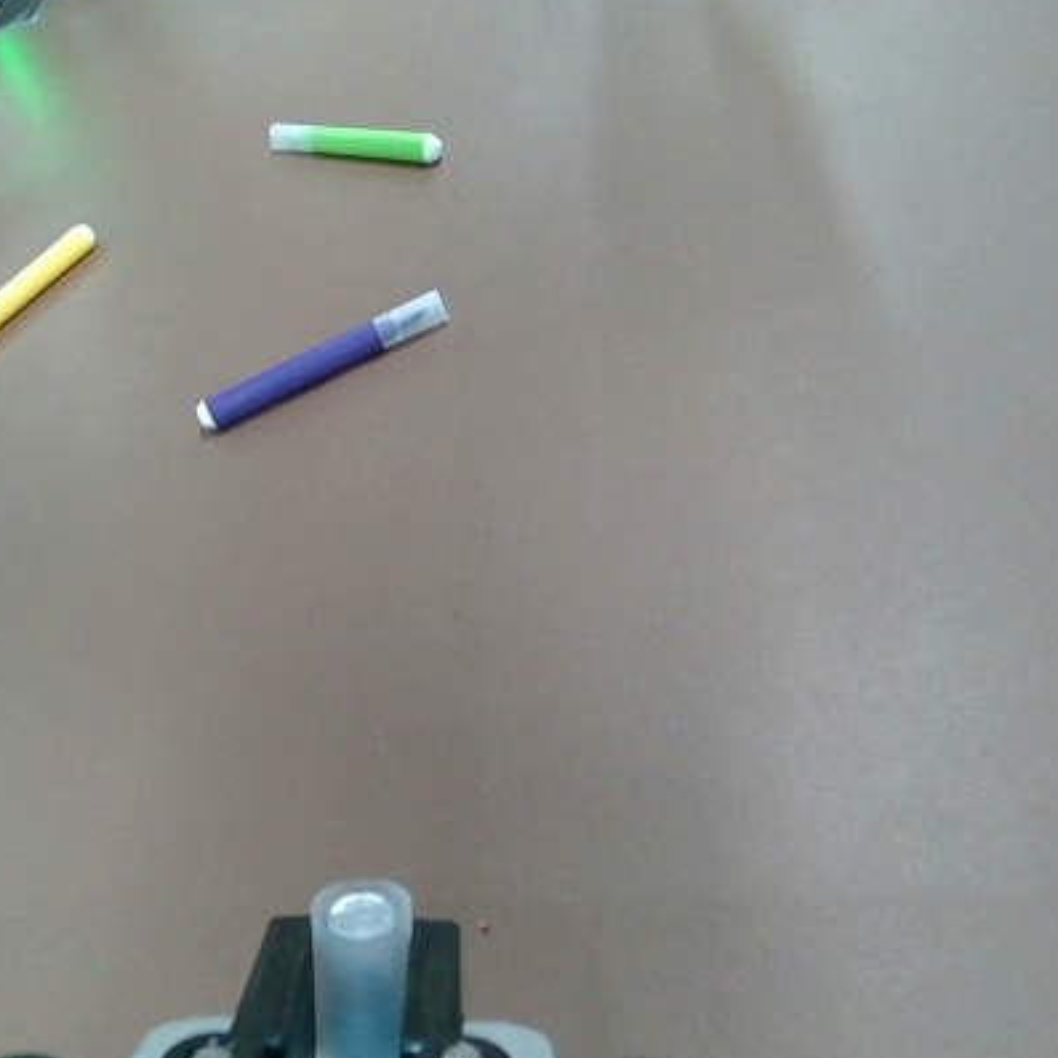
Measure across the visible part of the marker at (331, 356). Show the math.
Real span ≈ 13.0 cm
Endpoints: (201, 420), (441, 303)
Span in the image = √((441 − 201)² + (420 − 303)²) = 267 px
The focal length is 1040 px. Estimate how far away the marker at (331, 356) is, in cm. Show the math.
Distance from the camera = focal length × real span / span in the image = 1040 × 13.0 / 267 = 50.6 cm
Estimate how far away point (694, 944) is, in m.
0.301
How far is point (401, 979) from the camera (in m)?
0.149
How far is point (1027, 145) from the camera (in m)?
0.460
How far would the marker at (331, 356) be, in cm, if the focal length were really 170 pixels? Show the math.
Distance from the camera = focal length × real span / span in the image = 170 × 13.0 / 267 = 8.3 cm
